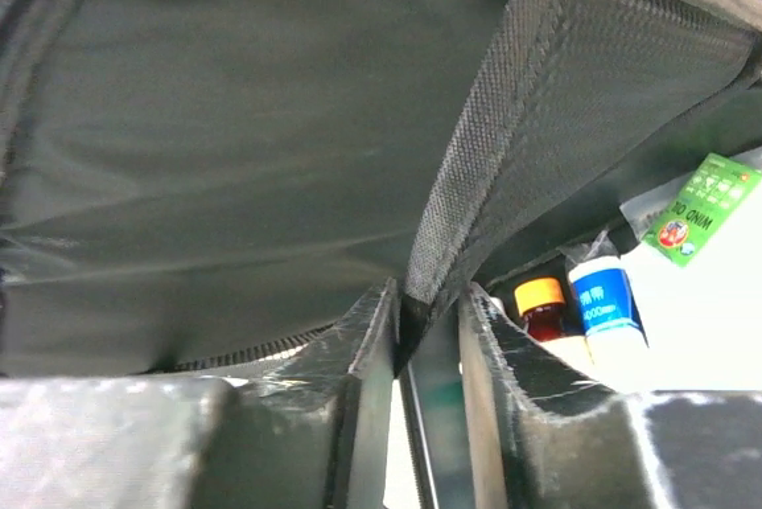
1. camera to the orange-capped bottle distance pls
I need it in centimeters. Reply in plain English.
The orange-capped bottle sits about 31.3 cm away.
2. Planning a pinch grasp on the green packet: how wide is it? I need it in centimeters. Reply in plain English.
About 2.8 cm.
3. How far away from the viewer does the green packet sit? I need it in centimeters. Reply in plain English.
The depth is 26.9 cm.
